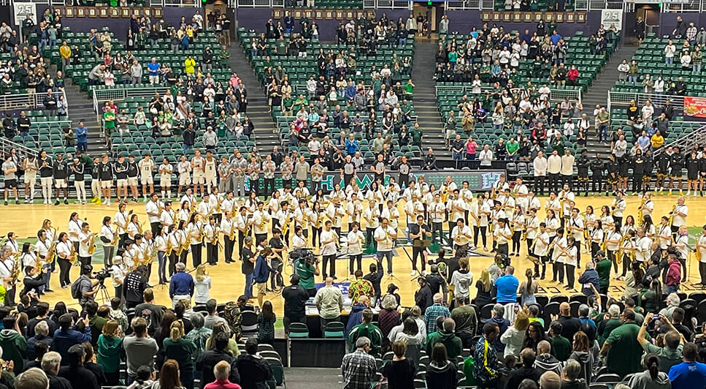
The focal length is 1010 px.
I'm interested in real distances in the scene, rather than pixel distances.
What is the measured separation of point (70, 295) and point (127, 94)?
57.9 ft

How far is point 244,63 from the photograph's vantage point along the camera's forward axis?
43.3m

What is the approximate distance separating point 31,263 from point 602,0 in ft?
102

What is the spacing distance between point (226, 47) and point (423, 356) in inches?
1240

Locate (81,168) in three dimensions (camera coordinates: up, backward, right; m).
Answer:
(0.81, -31.67, -8.47)

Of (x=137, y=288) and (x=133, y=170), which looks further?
(x=133, y=170)

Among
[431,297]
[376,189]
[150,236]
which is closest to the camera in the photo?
[431,297]

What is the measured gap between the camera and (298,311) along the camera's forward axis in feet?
57.2

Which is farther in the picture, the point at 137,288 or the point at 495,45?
the point at 495,45

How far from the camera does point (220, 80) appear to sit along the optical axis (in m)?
40.2

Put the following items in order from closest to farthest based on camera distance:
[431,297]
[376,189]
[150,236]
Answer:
[431,297], [150,236], [376,189]

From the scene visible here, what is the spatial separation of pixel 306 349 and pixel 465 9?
101 ft

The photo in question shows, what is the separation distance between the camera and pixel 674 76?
132 ft

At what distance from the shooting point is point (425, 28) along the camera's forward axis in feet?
155

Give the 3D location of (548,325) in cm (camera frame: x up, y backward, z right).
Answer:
(-212, -1635, 318)

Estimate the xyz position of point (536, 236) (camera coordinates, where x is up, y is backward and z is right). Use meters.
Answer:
(-1.01, -24.22, 4.40)

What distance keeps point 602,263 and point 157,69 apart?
78.4ft

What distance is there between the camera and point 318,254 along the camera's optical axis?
25524 millimetres

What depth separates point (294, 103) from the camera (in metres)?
38.8

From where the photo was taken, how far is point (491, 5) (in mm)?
45423

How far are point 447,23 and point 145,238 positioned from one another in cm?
2620

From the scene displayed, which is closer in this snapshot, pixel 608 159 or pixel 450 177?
pixel 450 177

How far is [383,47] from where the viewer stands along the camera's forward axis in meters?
42.9
